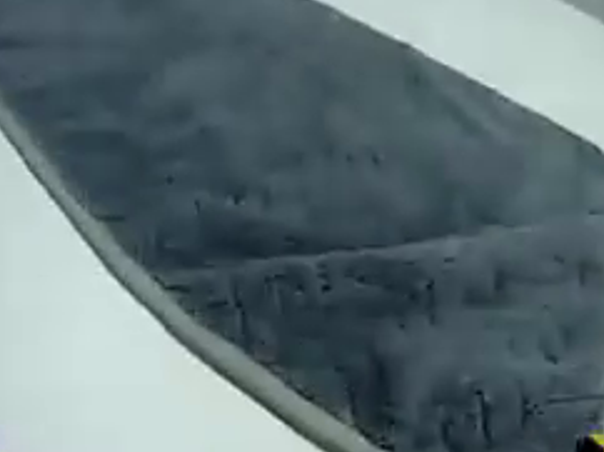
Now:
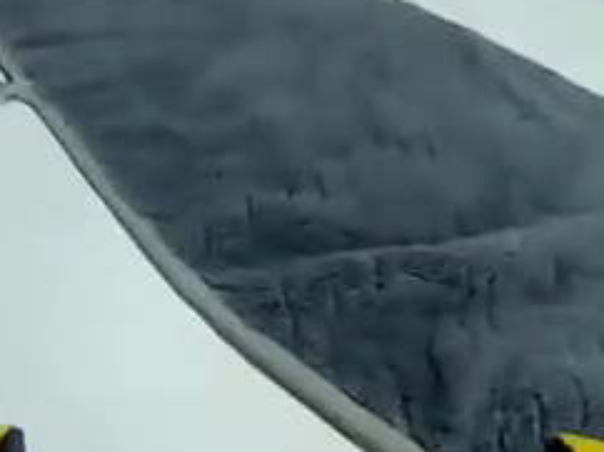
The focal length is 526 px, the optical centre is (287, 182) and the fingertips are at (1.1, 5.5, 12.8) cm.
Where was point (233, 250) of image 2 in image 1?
[181, 251]
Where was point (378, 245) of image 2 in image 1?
[325, 251]
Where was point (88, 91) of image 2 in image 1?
[43, 94]
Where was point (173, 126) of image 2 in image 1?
[126, 131]
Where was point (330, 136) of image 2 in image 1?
[278, 145]
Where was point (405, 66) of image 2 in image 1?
[351, 81]
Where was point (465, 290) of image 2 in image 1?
[406, 295]
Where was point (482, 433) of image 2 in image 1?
[427, 427]
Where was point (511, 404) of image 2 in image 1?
[454, 401]
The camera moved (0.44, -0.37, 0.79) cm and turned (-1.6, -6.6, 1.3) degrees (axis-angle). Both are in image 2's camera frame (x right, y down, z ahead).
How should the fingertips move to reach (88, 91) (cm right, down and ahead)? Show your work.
Match in image 1: (43, 94)
Lens distortion: too large to triangulate
Estimated depth ≈ 28.9 cm
Right of the camera ≈ -11.6 cm
Down from the camera ≈ -5.4 cm
From the fingertips = (right, down, depth) - fingertips = (-11.6, -5.4, 28.9) - (1.1, 5.5, 12.8) = (-12.7, -10.9, 16.1) cm
Is that point where the fingertips would close? no
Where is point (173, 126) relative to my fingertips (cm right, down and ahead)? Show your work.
Match in image 1: (126, 131)
Lens distortion: too large to triangulate
Estimated depth ≈ 26.7 cm
Right of the camera = (x - centre x) × depth / focal length = (173 - 287) × 26.7 / 526 = -5.8 cm
Down from the camera = (y - centre y) × depth / focal length = (126 - 182) × 26.7 / 526 = -2.8 cm
From the fingertips = (right, down, depth) - fingertips = (-5.8, -2.8, 26.7) - (1.1, 5.5, 12.8) = (-6.9, -8.3, 13.9) cm
Is that point where the fingertips would close? no
